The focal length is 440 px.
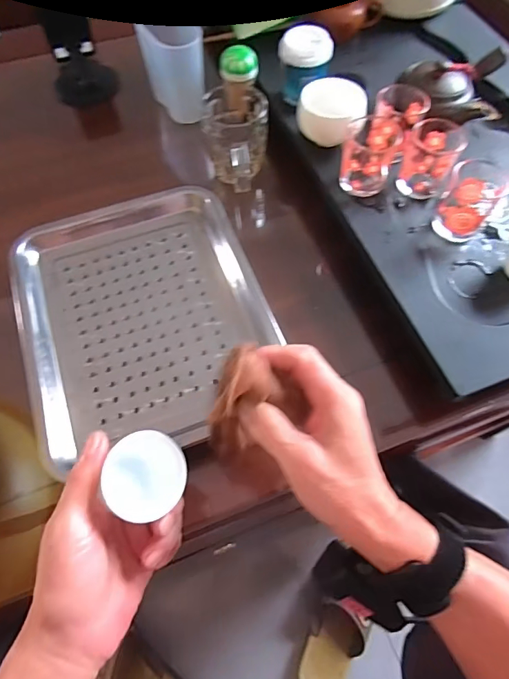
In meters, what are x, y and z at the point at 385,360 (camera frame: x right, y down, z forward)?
(0.153, 0.025, 0.514)

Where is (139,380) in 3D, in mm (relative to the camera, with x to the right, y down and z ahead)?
(-112, 40, 431)

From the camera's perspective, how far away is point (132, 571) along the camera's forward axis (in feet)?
1.023

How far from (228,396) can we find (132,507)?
9.1cm

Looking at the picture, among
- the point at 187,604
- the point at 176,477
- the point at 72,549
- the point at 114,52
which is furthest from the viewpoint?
the point at 187,604

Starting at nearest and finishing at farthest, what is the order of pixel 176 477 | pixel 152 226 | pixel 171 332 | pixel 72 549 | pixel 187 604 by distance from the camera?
1. pixel 72 549
2. pixel 176 477
3. pixel 171 332
4. pixel 152 226
5. pixel 187 604

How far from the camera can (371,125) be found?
506 mm

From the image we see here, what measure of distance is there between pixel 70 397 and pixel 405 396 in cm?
35.5

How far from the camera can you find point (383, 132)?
1.599 ft

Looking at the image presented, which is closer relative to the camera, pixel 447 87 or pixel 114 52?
pixel 447 87

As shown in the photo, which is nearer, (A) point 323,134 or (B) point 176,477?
(B) point 176,477

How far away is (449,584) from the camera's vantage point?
272 millimetres

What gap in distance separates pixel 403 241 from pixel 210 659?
0.781m

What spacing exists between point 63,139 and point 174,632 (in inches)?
33.37

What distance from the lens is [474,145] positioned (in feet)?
1.835

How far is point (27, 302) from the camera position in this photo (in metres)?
0.453

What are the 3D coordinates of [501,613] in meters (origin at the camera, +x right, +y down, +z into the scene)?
(0.149, 0.165, 0.266)

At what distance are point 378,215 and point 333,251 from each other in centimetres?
7.3

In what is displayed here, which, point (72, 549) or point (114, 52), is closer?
point (72, 549)

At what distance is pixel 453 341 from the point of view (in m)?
0.426

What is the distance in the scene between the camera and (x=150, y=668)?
76.6 cm

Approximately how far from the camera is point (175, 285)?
1.581ft

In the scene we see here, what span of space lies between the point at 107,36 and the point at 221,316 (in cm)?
53.4
